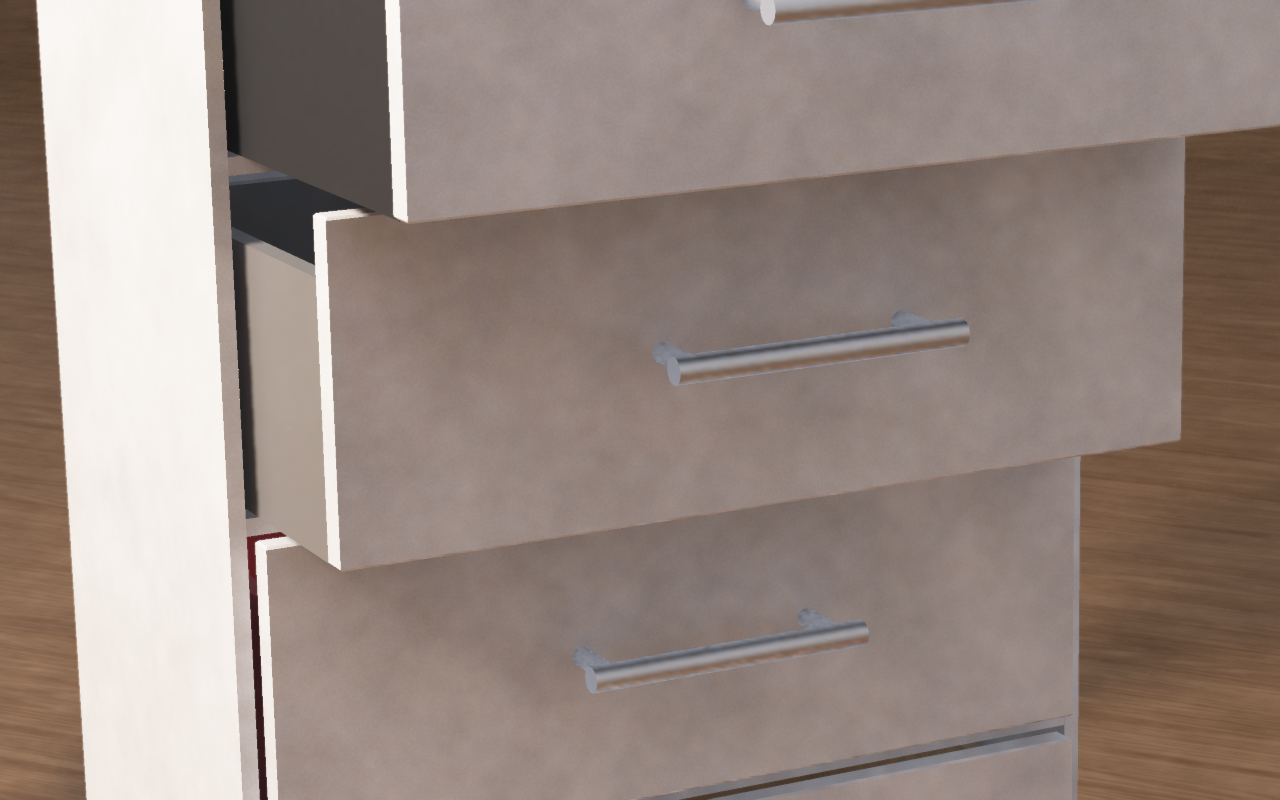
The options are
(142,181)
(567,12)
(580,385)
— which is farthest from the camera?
(142,181)

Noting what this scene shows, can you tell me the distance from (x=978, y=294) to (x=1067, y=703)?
0.243m

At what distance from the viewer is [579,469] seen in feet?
4.385

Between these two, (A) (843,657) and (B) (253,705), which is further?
(A) (843,657)

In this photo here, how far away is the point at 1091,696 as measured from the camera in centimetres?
249.9

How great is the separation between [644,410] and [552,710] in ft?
0.532

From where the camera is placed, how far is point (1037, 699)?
155.2 cm

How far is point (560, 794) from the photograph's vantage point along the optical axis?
1453 millimetres

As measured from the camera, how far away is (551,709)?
144.3 centimetres

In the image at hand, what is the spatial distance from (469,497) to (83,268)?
0.270 m

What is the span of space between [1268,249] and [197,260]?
2790 mm

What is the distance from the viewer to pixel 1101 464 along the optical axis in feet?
10.216

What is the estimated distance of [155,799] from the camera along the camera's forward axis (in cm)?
150.8

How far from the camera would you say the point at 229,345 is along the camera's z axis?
1.360 m

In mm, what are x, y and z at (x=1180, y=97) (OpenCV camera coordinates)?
(203, -113, 1331)

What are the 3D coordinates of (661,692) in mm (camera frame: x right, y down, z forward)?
(9, 121, 1465)

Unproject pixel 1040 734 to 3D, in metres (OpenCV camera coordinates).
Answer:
(0.180, 0.150, 1.595)

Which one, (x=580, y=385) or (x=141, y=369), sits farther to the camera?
(x=141, y=369)

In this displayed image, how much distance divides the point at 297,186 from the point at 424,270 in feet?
0.712

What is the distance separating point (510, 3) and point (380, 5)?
0.044m

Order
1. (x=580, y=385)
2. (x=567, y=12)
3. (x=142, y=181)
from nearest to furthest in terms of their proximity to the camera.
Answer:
(x=567, y=12) → (x=580, y=385) → (x=142, y=181)

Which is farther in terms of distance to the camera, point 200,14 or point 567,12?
point 200,14

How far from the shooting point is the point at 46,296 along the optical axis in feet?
12.826
